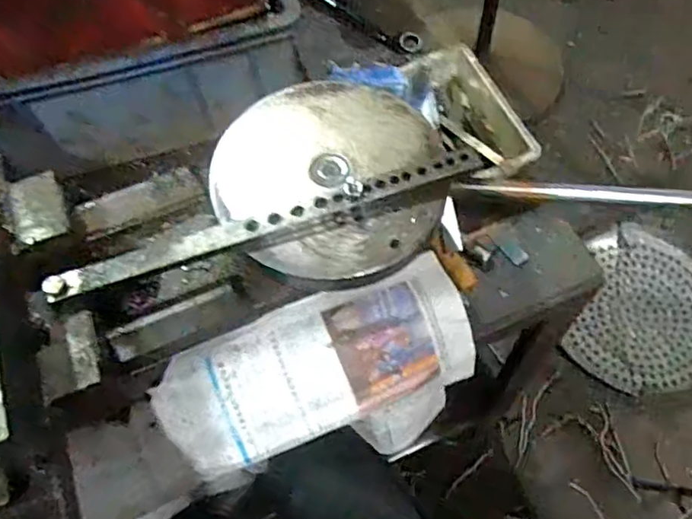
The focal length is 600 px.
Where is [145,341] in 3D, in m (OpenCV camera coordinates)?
(-0.150, 0.061, 0.453)

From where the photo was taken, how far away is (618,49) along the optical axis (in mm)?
1814

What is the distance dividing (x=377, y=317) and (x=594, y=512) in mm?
881

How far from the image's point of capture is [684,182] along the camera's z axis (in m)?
1.504

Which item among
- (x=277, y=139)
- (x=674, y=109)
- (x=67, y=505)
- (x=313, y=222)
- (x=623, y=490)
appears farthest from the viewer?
(x=674, y=109)

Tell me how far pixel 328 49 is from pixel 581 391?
0.885 meters

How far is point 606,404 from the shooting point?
4.028 ft

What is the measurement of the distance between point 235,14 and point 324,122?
156 millimetres

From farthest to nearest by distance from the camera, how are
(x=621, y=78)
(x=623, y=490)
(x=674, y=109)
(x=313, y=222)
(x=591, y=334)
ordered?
1. (x=621, y=78)
2. (x=674, y=109)
3. (x=591, y=334)
4. (x=623, y=490)
5. (x=313, y=222)

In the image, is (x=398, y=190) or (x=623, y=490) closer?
(x=398, y=190)

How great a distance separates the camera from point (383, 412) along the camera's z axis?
693 mm

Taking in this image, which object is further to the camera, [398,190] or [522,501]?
[522,501]

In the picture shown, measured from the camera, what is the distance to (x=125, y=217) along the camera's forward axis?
50.6 centimetres

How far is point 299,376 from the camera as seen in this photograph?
520 millimetres

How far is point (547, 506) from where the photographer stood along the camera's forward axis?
46.08 inches

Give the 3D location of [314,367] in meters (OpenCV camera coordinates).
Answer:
(-0.027, 0.093, 0.522)

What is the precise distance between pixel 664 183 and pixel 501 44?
0.686m

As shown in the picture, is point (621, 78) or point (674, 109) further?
point (621, 78)

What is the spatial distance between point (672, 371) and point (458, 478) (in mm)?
517

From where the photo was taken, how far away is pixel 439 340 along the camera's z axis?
53.9 centimetres

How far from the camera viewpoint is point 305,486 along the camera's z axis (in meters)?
0.562

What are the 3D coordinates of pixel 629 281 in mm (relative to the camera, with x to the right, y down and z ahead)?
(638, 49, 1332)

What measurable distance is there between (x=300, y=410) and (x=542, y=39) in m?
1.719
